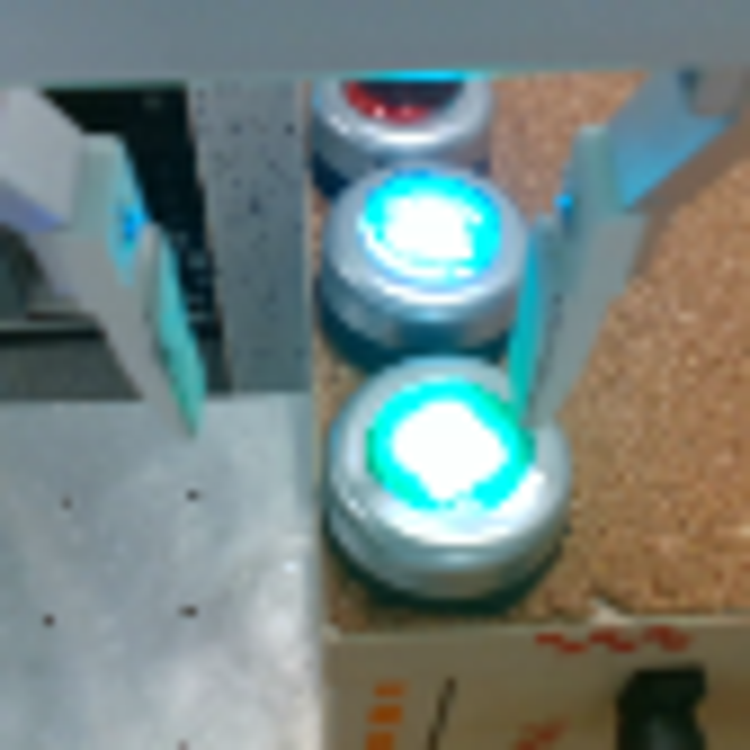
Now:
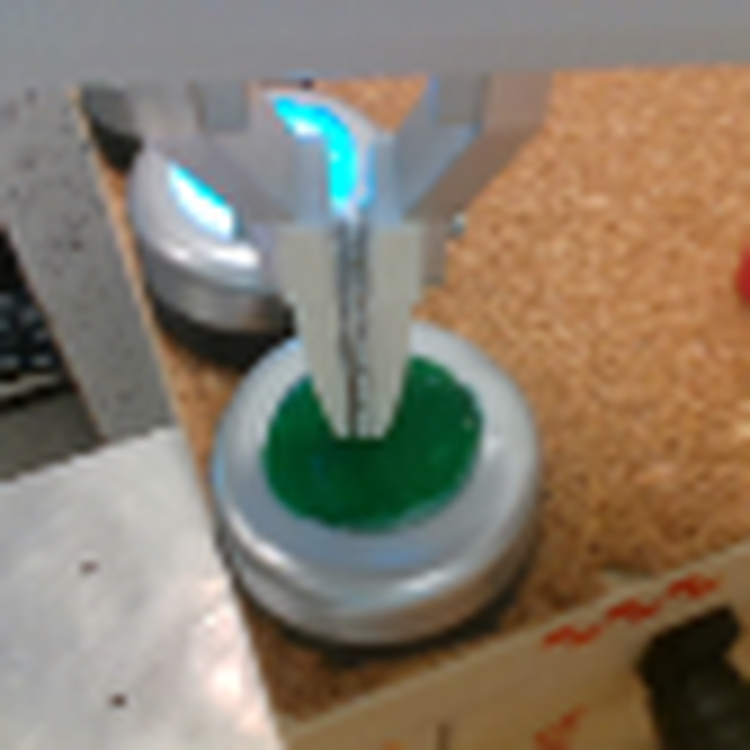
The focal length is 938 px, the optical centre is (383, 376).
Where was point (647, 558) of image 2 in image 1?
[634, 601]
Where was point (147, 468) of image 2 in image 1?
[265, 425]
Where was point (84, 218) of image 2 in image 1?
[273, 190]
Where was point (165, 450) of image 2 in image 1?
[285, 413]
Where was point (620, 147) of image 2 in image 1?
[725, 277]
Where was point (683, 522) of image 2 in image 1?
[671, 584]
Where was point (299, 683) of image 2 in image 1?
[347, 606]
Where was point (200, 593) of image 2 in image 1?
[280, 546]
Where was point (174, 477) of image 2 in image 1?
[285, 440]
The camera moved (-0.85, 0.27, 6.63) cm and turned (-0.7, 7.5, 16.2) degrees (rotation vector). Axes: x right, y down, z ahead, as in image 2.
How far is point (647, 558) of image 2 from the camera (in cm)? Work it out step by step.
Same point in image 1: (634, 601)
Lens distortion: small
With the camera's turn undone = (634, 601) rotated by (0.7, -7.5, -16.2) degrees = (556, 523)
Parallax in x = 556 - 647 = -91 px
Pixels from centre = 556 - 383 = 173 px
Depth = (focal length × move right - pixels from centre × move ahead) / parallax = (938 × (-0.85) - 173 × 6.63) / (-91) = (-797.3 - 1146.99) / (-91) = -1944.29 / (-91) = 21.4 cm
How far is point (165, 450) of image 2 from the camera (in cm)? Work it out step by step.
Same point in image 1: (285, 413)
Lens distortion: small
With the camera's turn undone = (285, 413) rotated by (0.7, -7.5, -16.2) degrees = (173, 446)
Parallax in x = 173 - 165 = 8 px, too small to triangulate
Estimated depth ≈ 73.9 cm
